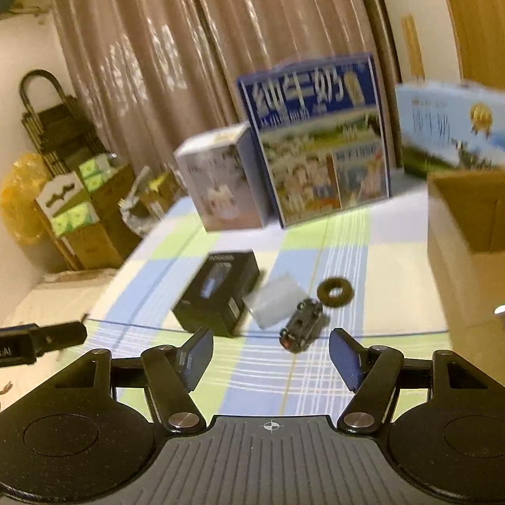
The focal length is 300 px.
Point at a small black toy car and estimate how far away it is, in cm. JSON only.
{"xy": [301, 329], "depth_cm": 33.8}
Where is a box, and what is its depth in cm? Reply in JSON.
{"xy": [463, 127], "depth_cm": 40.0}
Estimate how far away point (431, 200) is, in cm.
32.1
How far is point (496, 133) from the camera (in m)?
0.34
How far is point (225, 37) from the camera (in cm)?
113.9
